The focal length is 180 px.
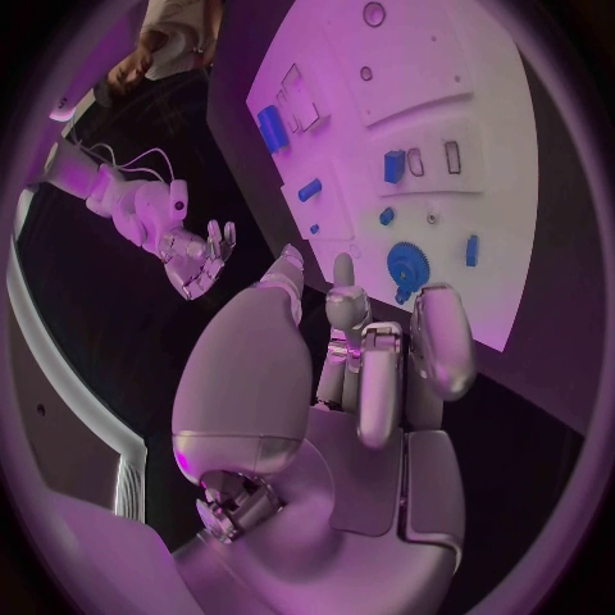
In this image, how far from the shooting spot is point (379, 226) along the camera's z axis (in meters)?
0.21

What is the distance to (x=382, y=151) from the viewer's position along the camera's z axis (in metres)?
0.14

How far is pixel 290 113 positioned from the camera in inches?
7.12

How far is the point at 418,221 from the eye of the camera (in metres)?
0.16

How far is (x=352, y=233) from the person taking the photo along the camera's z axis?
0.26 meters

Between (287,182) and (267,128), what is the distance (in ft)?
0.30

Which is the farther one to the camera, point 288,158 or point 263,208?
point 263,208

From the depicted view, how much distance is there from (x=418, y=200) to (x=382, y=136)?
6.5cm

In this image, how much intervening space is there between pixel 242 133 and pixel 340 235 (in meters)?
0.30

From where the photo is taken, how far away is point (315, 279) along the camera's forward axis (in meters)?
0.48

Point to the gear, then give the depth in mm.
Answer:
(410, 269), 191 mm

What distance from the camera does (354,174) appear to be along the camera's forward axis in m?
0.19

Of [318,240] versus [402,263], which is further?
[318,240]

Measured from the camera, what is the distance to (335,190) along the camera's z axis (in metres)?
0.22

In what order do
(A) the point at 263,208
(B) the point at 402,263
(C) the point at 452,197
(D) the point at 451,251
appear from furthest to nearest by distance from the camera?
(A) the point at 263,208 → (B) the point at 402,263 → (D) the point at 451,251 → (C) the point at 452,197

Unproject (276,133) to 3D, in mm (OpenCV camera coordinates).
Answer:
(-50, -211, 212)

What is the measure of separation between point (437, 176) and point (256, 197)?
0.46 meters

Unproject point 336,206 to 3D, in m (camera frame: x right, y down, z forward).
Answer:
(0.040, -0.119, 0.239)
